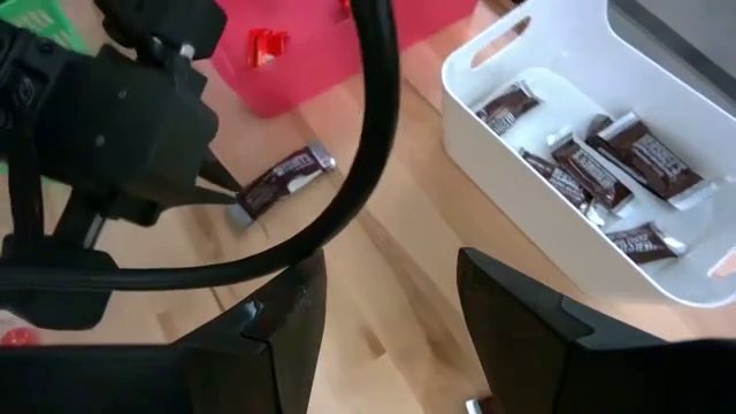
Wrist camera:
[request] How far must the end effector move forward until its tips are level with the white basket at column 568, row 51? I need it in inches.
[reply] 8.7 in.
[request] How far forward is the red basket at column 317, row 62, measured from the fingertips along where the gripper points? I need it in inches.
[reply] 8.7 in.
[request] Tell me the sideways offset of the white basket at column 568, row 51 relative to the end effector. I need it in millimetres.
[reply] 149 mm right.
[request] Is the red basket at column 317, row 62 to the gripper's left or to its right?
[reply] Left.
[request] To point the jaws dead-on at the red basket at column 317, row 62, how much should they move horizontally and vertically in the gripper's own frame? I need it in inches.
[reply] 1.9 in left / 2.2 in up.
